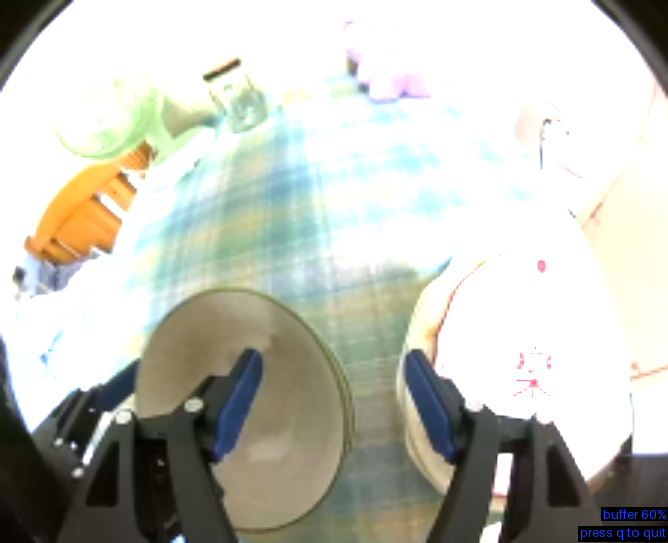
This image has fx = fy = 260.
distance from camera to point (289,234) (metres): 0.267
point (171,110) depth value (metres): 0.410
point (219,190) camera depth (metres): 0.331
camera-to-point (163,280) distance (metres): 0.284
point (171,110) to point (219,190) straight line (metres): 0.359
